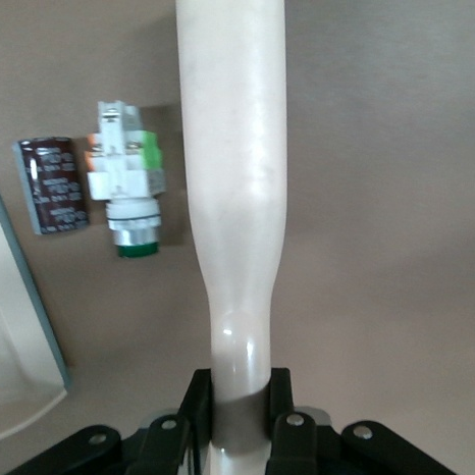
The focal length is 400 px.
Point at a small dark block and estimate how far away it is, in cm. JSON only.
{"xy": [54, 187], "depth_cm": 21.7}
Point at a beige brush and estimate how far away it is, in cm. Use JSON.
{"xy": [232, 153], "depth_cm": 13.2}
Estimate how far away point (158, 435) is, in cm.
11.0
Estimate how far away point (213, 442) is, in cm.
14.2
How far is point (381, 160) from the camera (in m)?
0.232
